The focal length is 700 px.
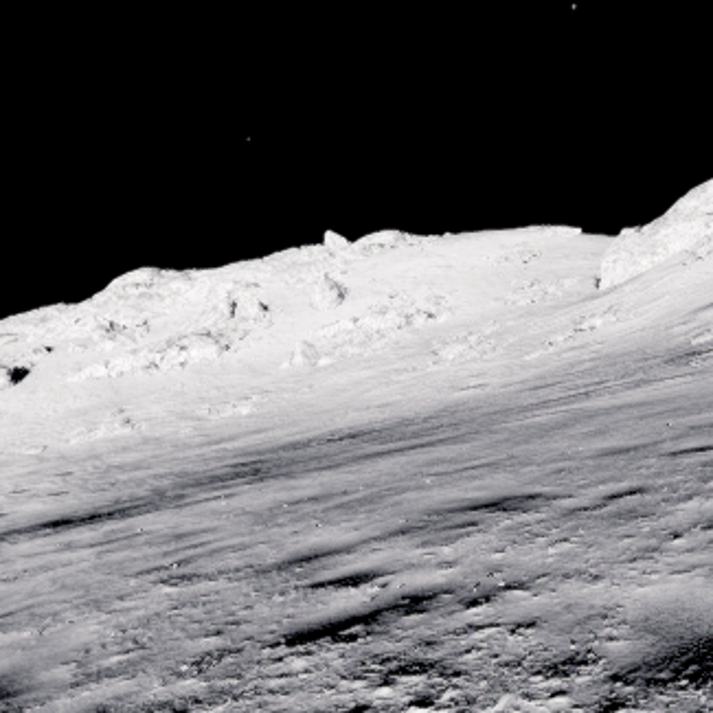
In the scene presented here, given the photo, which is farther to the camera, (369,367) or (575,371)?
(369,367)

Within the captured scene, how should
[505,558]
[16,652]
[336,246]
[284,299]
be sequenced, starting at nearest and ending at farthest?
[505,558] → [16,652] → [284,299] → [336,246]

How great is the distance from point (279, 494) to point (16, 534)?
896 centimetres

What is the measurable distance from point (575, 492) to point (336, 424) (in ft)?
83.1

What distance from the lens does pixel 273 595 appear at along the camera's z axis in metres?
5.13

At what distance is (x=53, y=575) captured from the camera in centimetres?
930

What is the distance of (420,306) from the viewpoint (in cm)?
5366

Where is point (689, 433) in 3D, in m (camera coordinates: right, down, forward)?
(4.20, 0.97, 8.20)

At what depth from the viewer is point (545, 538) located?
4715 mm

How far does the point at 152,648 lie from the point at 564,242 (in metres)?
63.6

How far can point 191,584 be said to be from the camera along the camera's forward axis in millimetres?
6224

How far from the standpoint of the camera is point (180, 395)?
49.2 metres

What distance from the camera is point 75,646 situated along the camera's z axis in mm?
5170

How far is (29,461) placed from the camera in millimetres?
41653

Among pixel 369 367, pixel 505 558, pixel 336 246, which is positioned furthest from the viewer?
pixel 336 246

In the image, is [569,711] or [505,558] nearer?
[569,711]

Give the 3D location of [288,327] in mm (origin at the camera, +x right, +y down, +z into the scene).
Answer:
(-4844, -1997, 57097)

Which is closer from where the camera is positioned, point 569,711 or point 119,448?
point 569,711

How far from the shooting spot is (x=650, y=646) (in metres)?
2.64

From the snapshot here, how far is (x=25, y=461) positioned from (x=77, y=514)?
25471 mm

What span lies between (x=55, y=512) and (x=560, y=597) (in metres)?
20.6

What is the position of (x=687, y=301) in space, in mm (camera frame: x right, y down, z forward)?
(16585, -2757, 33037)

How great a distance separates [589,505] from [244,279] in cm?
6655
